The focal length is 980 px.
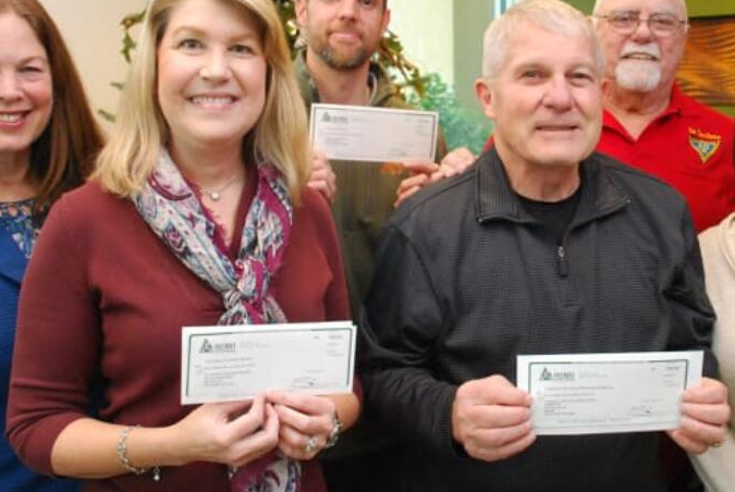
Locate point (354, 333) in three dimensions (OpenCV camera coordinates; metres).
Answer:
(-0.02, 0.12, 1.35)

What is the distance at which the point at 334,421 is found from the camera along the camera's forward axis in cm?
142

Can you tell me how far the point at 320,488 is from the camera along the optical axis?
159cm

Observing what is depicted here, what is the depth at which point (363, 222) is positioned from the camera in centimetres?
220

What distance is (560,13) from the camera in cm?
156

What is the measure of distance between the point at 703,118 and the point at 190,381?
151 cm

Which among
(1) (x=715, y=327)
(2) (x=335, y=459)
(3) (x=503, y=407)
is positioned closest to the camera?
(3) (x=503, y=407)

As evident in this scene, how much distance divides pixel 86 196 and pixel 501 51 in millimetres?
686

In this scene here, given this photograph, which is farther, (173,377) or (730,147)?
(730,147)

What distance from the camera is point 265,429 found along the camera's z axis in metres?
1.34

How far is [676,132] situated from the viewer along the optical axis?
2268mm

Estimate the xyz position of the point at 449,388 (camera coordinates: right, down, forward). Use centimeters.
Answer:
(13, 22, 150)

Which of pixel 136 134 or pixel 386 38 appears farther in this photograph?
pixel 386 38

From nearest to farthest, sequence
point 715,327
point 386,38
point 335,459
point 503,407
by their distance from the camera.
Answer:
1. point 503,407
2. point 715,327
3. point 335,459
4. point 386,38

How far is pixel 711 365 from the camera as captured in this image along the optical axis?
163cm

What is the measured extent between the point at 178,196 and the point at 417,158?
77 centimetres

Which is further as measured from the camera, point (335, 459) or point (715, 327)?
point (335, 459)

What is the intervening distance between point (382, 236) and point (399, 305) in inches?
5.6

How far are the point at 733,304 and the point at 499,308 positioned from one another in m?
0.48

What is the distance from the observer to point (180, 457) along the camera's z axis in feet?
4.44

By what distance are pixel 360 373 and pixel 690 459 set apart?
700 millimetres

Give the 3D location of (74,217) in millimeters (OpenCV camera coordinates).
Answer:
(-406, -42, 1420)

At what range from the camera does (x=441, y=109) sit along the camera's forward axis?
485 cm
